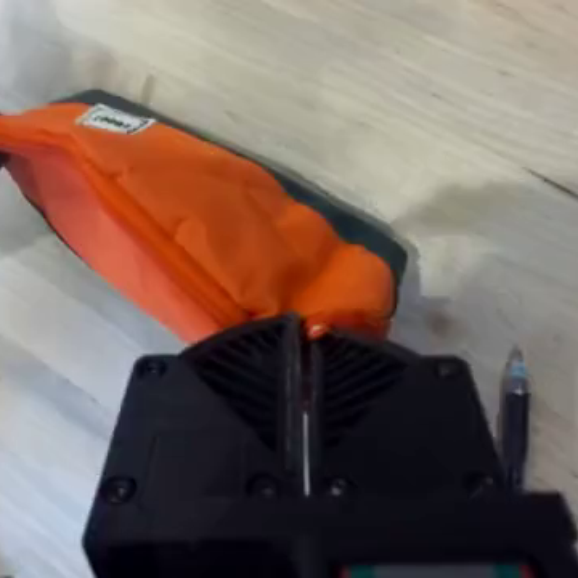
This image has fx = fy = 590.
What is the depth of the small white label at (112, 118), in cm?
28.6
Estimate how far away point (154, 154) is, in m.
0.243
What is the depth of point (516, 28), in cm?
27.4
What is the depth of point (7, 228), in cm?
35.8
